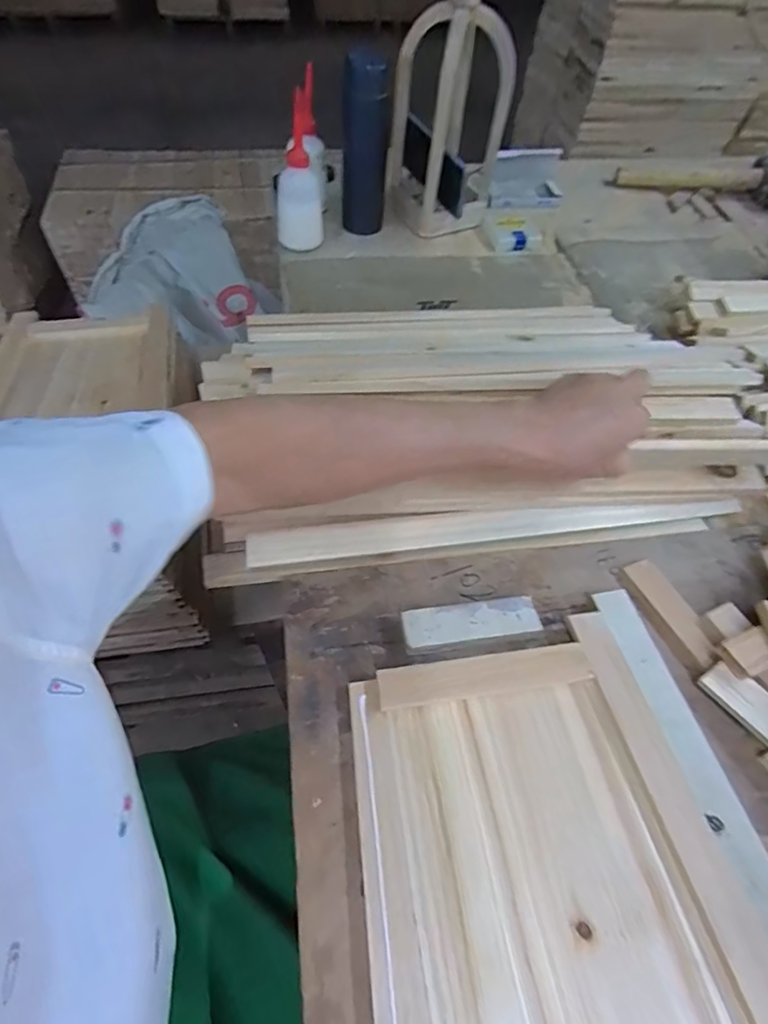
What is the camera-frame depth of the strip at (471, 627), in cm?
42.3
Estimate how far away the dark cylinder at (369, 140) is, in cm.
78.1
